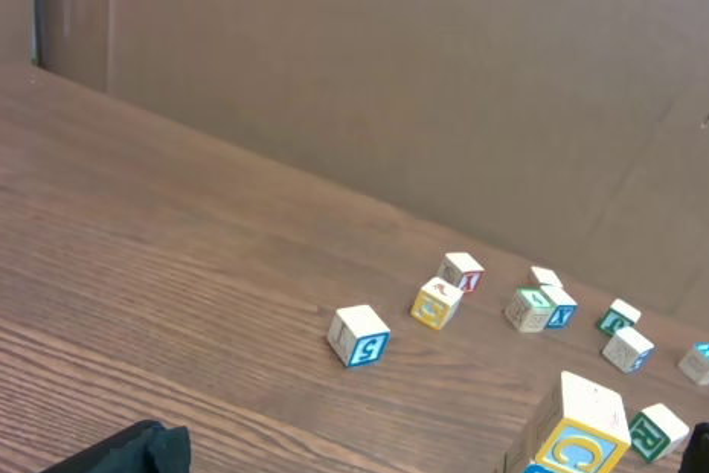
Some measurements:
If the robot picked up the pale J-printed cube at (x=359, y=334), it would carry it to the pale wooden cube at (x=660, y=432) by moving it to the right in the frame.
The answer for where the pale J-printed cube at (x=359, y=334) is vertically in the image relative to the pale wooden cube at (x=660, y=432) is up.
